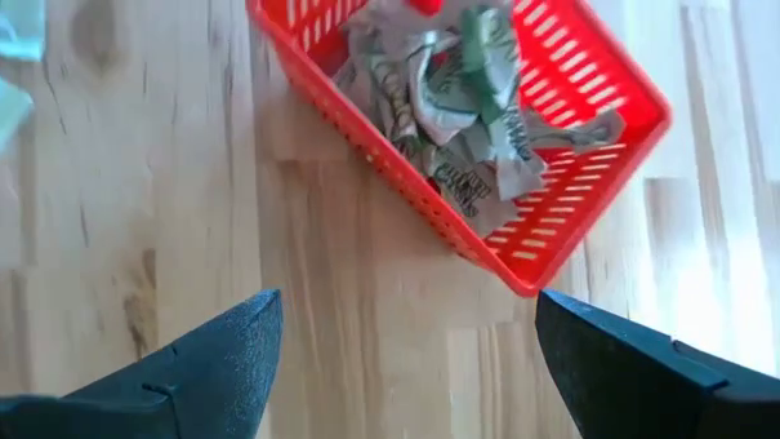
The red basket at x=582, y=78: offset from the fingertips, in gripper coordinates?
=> 8.7 centimetres to the right, 5.6 centimetres up and 11.4 centimetres forward
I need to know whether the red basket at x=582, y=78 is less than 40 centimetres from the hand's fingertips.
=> Yes
